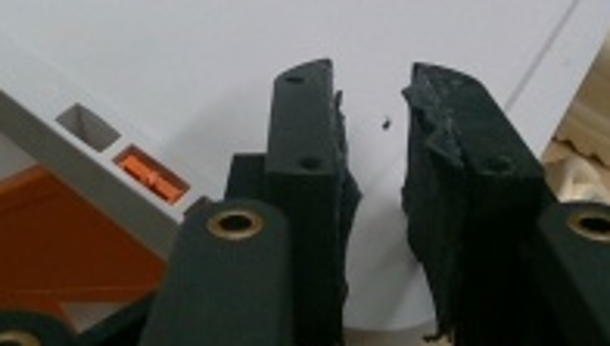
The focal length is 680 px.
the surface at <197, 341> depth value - 6 cm
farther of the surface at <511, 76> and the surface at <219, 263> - the surface at <511, 76>
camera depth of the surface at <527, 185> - 7 cm
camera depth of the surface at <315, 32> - 13 cm
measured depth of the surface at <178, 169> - 10 cm
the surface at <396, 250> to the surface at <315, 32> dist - 5 cm
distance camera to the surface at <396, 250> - 9 cm
